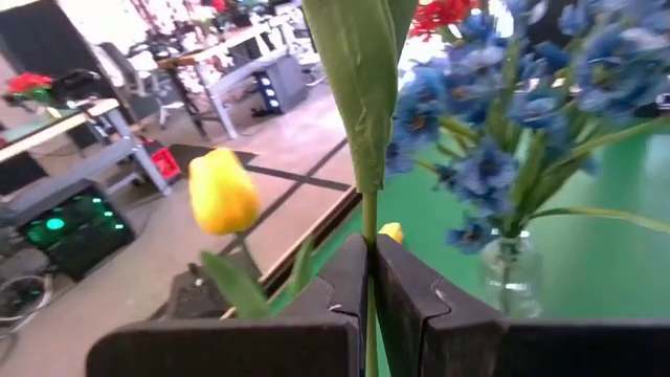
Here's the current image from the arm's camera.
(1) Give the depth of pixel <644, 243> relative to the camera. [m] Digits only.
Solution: 0.41
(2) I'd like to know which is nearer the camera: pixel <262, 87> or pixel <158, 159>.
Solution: pixel <158, 159>
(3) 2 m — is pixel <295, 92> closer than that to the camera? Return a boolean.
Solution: False
